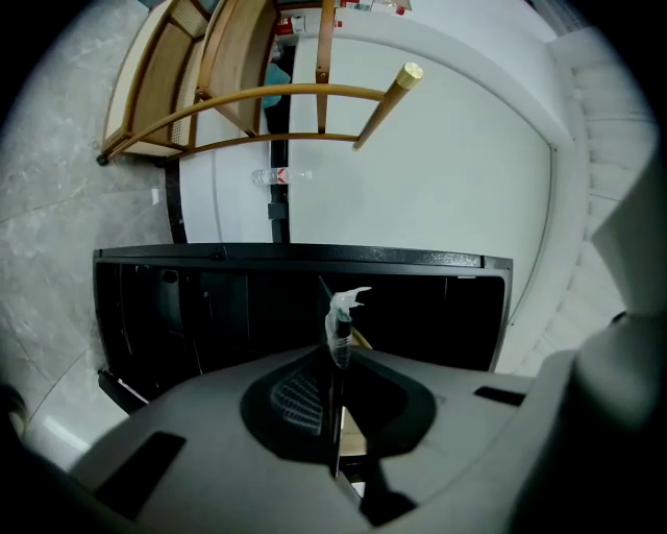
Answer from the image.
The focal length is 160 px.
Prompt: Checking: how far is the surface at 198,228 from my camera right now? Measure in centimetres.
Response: 43.7 centimetres

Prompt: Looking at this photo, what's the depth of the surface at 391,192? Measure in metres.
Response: 0.651 metres

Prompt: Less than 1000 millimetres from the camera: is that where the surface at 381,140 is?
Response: yes

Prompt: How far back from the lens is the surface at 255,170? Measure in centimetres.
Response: 51.6 centimetres

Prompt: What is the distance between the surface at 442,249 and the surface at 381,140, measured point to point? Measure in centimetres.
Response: 63.5 centimetres

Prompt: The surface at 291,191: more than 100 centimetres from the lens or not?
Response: no

